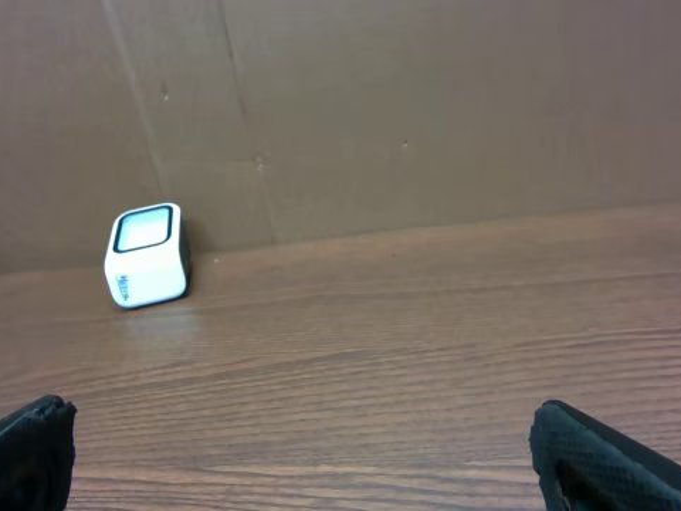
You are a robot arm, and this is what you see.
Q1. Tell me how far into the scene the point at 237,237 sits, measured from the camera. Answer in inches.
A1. 26.0 in

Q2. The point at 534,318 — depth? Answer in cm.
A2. 41.7 cm

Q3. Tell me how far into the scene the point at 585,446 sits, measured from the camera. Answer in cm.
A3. 8.0 cm

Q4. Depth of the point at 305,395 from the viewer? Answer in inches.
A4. 14.6 in

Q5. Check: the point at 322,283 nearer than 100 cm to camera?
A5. yes

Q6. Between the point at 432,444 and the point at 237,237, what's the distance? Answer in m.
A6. 0.435 m

